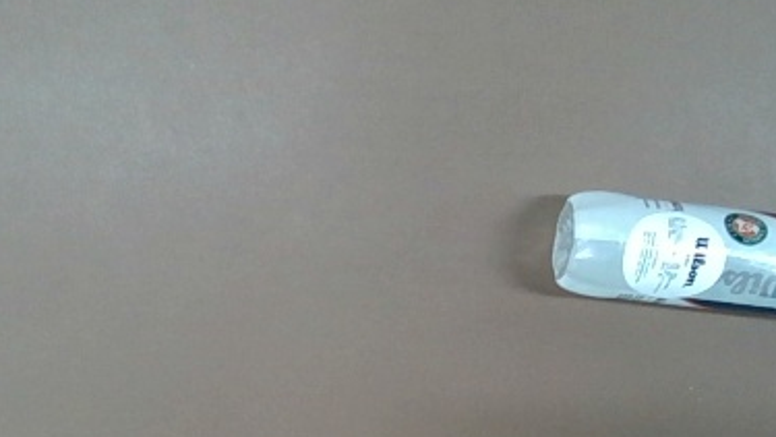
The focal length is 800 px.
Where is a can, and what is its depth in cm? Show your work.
Pixel: (714, 257)
Opposite edges: (711, 307), (724, 208)
Size in the image = √((724 − 711)² + (307 − 208)²) = 100 px
Real size ≈ 6.9 cm
Depth = focal length × real size ÷ size in the image = 800 × 6.9 ÷ 100 = 55.2 cm
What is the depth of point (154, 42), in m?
0.60
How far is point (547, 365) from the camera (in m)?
0.64
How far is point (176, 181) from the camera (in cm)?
61.8
